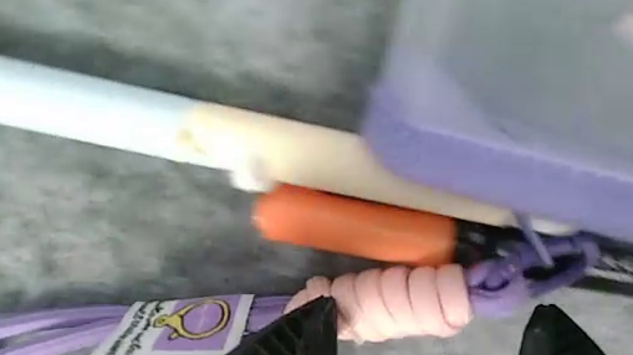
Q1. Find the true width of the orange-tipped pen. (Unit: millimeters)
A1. 13 millimetres.

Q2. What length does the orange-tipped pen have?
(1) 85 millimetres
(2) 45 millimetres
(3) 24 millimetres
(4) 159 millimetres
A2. 2

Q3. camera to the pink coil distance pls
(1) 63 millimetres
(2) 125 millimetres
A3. 2

